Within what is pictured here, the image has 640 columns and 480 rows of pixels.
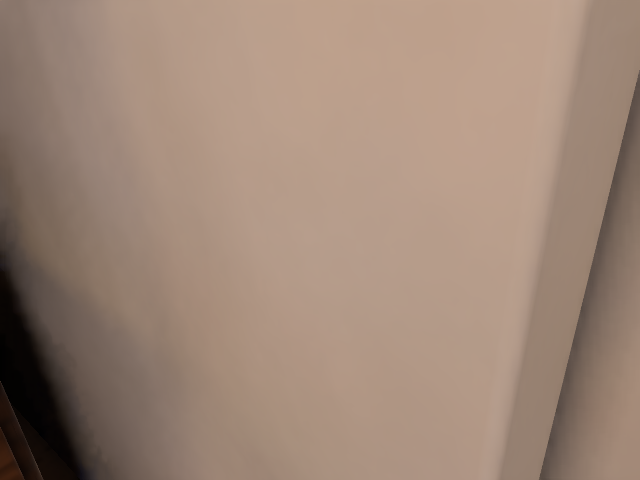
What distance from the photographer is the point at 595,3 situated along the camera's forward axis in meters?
0.19

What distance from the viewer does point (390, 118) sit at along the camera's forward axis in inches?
9.99

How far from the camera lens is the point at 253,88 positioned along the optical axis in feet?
1.00

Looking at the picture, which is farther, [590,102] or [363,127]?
[363,127]

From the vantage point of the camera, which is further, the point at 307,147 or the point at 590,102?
the point at 307,147

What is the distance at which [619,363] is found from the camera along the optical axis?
36.2 cm

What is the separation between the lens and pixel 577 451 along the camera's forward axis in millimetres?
413

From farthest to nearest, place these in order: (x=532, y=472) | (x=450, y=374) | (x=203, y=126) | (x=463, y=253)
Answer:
(x=532, y=472), (x=203, y=126), (x=450, y=374), (x=463, y=253)

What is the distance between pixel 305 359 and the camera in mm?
381

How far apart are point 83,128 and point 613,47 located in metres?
0.39

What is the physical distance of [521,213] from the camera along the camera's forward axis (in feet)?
0.75

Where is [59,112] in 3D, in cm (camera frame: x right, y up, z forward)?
(-21.8, 10.7, 48.2)

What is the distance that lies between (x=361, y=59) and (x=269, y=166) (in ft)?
0.31

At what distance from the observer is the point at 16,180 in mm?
627

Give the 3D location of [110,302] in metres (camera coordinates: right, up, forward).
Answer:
(-0.213, -0.064, 0.585)

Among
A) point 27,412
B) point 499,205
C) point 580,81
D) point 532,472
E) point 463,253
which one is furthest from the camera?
point 27,412

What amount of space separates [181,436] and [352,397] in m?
0.31

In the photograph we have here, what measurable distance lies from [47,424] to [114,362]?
1.789 feet

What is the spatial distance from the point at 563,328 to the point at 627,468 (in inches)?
5.99

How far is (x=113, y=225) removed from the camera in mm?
502

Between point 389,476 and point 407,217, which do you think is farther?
point 389,476

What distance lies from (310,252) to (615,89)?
0.17m

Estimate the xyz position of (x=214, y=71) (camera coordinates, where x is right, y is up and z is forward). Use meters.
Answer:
(-0.059, 0.095, 0.323)
